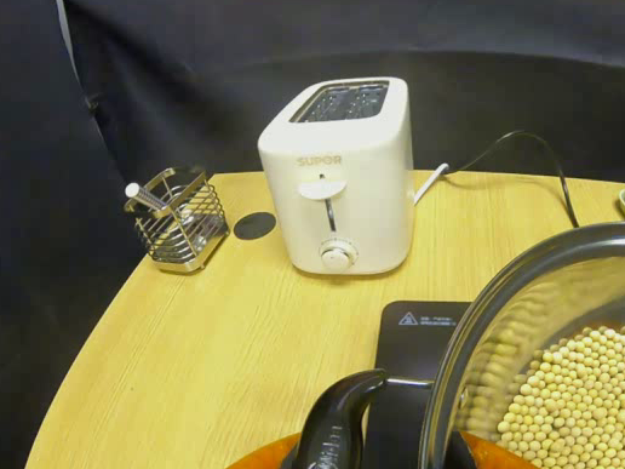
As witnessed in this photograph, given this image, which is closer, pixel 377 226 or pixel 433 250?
pixel 377 226

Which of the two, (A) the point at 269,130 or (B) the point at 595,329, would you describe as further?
(A) the point at 269,130

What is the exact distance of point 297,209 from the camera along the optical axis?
325mm

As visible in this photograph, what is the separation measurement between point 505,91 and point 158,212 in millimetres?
482

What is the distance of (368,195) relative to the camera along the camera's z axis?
1.002 ft

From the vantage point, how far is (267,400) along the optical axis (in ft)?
0.886

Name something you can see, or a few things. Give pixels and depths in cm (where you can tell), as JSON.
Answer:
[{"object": "wire basket", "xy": [178, 218]}, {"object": "light wooden table", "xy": [168, 376], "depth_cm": 30.3}, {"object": "white toaster", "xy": [338, 176], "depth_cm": 29.6}, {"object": "black induction cooktop", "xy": [411, 339], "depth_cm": 24.7}]

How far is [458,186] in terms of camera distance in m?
0.480

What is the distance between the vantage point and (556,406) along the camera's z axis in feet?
0.498

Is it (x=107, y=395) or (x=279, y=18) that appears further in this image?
(x=279, y=18)

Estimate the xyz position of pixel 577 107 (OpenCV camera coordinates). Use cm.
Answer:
(37.8, -23.2, 45.1)

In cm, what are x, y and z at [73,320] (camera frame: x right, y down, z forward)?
(-44.7, 15.7, 59.4)

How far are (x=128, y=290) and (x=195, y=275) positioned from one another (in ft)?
0.281

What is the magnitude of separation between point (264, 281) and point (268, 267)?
23mm

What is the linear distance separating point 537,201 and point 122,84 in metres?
0.674

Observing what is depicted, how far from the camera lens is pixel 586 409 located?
5.70 inches

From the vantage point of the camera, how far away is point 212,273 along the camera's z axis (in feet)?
1.327

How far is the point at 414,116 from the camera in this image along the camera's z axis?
0.533 meters
